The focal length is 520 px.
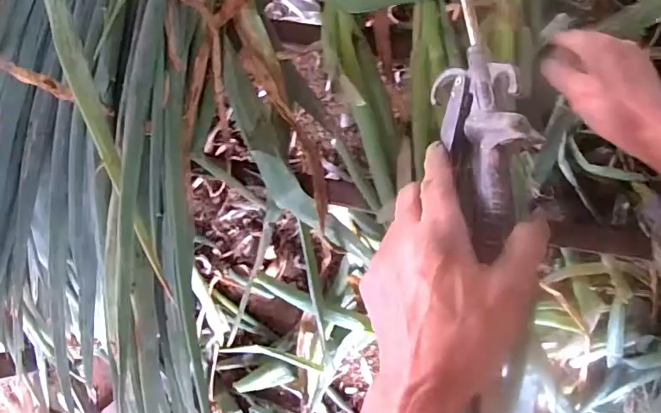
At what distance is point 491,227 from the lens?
0.985 ft

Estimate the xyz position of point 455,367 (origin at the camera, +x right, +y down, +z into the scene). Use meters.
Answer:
(0.061, 0.084, 0.258)

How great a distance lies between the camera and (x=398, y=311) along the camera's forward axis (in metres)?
0.282

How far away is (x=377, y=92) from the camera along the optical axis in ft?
1.731

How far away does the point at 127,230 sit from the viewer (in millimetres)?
425

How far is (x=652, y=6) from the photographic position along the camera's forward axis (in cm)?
49.4

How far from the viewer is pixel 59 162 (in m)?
0.498

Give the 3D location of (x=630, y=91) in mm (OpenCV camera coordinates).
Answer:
(214, -85, 326)

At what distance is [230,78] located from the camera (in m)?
0.541

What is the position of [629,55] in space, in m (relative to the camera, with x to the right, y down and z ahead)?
(0.221, -0.117, 0.336)

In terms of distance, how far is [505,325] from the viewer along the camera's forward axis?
0.262m

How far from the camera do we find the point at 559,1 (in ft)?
2.481
